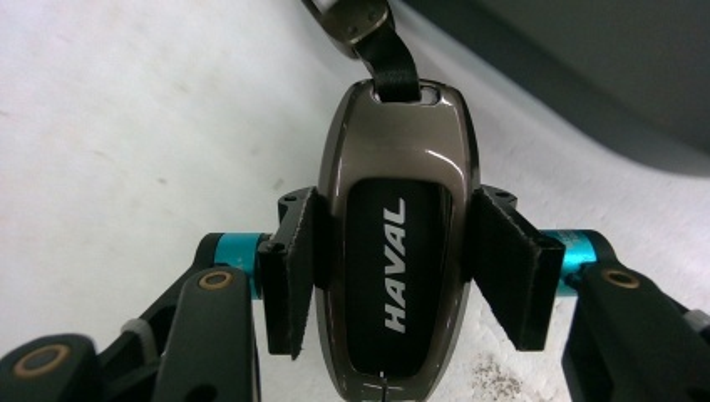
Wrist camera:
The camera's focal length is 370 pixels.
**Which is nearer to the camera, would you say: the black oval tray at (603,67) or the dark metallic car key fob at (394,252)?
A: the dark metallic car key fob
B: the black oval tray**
A

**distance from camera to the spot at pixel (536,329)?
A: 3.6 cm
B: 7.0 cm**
B

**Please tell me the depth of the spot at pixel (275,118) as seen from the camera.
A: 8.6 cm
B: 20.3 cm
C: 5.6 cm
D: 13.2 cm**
D

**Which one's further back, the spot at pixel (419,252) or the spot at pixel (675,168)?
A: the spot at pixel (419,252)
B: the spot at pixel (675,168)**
B

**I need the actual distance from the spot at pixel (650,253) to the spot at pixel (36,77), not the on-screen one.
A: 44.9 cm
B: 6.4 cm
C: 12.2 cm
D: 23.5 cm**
D

